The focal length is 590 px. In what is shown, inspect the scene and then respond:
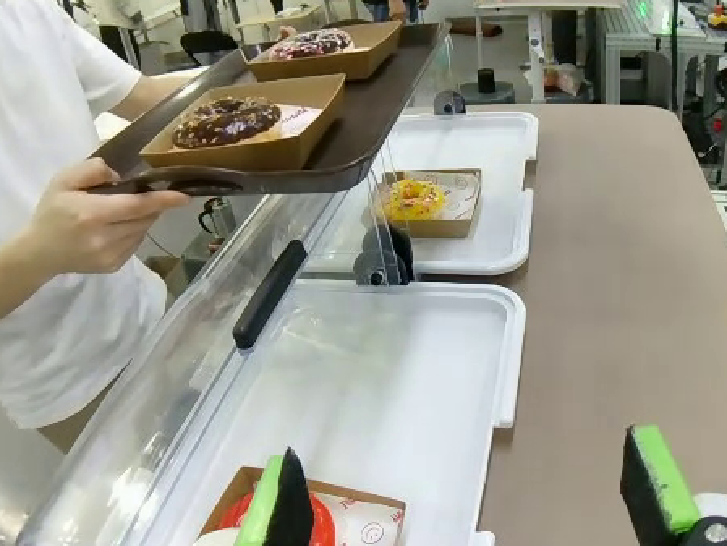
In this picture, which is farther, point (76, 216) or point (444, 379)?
point (444, 379)

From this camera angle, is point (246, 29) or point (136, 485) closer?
point (136, 485)

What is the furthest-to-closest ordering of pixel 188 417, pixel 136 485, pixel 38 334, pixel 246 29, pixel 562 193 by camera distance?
pixel 246 29, pixel 562 193, pixel 38 334, pixel 188 417, pixel 136 485

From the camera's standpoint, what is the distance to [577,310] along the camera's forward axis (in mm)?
581

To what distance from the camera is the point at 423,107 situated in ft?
3.418

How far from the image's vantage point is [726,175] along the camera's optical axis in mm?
2174

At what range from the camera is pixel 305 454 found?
19.22 inches

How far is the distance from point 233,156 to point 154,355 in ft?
0.503

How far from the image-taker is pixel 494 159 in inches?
33.92

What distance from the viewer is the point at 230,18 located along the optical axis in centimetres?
419.7

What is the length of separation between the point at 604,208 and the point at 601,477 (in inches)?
16.24

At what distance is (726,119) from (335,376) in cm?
248.7

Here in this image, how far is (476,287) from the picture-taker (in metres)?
0.597

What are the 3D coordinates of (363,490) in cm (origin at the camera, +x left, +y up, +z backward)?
(0.2, -17.4, -44.9)

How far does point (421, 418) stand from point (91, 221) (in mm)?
316

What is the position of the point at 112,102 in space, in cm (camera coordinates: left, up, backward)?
(33.8, 22.6, -71.4)

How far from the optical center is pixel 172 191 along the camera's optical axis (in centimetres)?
42.4

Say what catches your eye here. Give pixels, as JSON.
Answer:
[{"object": "red donut", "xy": [319, 535]}]
